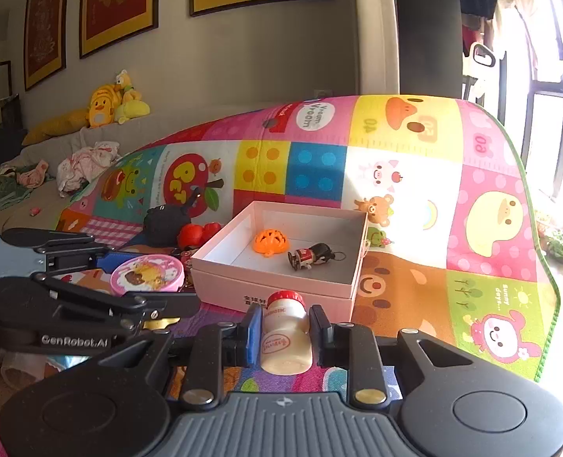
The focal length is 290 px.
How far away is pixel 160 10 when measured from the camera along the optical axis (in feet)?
3.82

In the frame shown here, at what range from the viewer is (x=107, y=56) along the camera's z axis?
133.2 centimetres

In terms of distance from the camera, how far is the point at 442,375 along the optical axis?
0.06m

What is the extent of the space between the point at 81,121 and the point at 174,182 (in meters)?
1.41

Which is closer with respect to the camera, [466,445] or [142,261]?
[466,445]

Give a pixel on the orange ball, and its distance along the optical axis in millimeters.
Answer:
(271, 242), 463 millimeters

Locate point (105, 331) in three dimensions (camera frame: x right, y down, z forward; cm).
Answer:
(-8.0, 4.6, 10.9)

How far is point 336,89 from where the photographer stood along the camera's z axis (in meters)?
1.17

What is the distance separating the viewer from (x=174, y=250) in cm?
49.4

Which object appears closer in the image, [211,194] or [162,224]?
[162,224]

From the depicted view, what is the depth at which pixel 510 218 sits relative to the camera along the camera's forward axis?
404 millimetres

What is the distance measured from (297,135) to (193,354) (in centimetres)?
47.8

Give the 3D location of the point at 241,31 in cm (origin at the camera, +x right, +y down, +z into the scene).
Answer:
(-19.0, -93.7, 115.0)

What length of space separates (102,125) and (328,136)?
1475 mm

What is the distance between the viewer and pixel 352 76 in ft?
3.69

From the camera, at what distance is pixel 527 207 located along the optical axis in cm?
38.7

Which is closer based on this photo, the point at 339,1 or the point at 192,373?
the point at 192,373

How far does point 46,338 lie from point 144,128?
54.27 inches

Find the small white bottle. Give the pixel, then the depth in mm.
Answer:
[285, 332], 123 mm
